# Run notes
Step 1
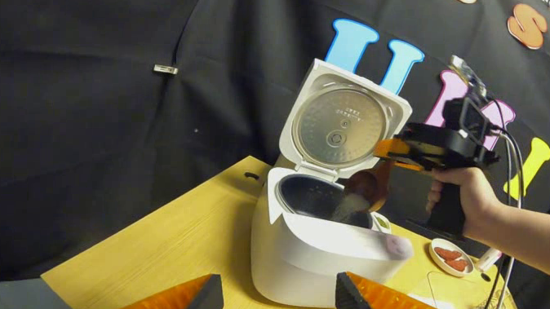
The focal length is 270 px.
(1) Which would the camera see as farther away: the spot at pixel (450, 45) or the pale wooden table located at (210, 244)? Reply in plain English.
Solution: The spot at pixel (450, 45).
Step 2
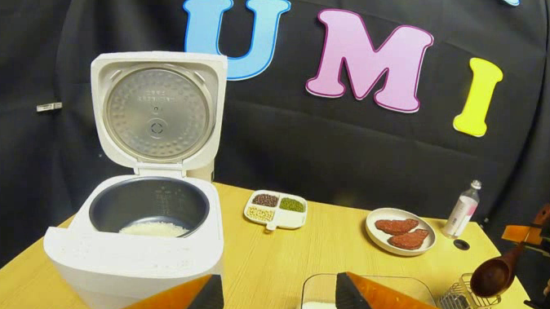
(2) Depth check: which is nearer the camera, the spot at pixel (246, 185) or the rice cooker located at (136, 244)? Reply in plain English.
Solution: Pretty sure it's the rice cooker located at (136, 244).
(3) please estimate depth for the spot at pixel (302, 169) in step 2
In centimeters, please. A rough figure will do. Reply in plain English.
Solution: About 79cm from the camera.
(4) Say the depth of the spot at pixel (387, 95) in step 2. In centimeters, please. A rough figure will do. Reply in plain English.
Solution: About 68cm from the camera.
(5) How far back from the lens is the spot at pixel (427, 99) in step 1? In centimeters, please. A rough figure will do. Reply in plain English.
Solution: 77cm or so.
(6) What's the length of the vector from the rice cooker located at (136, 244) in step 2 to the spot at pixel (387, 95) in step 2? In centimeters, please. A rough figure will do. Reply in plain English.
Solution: ~71cm
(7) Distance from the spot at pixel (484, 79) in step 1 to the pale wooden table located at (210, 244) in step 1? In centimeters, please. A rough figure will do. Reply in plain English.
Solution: That's roughly 104cm.
